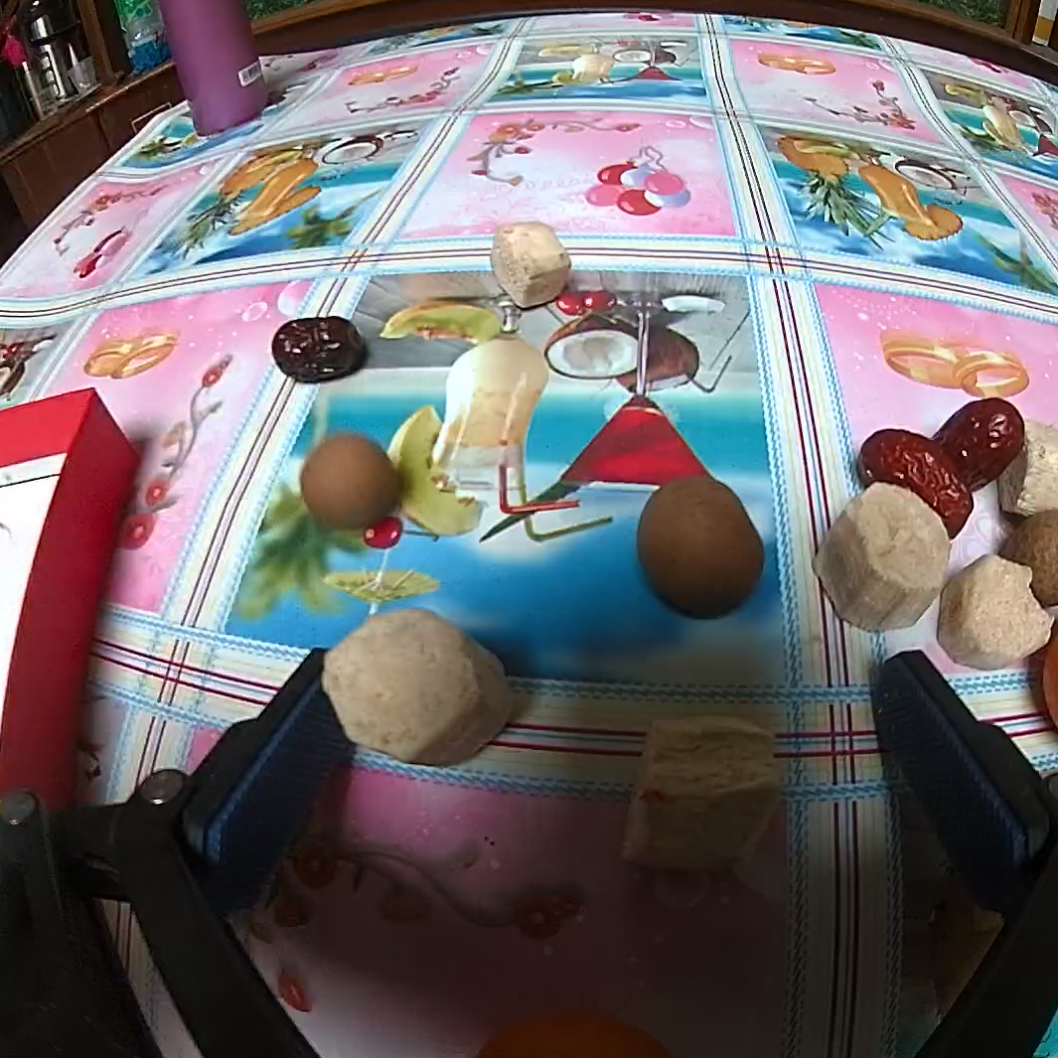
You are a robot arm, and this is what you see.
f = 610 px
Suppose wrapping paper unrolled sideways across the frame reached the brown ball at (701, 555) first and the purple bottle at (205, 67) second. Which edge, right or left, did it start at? right
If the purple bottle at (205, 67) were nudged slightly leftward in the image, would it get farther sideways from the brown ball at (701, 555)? yes
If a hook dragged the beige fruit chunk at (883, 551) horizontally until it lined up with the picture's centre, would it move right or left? left
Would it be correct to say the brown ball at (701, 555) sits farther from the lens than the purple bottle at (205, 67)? no
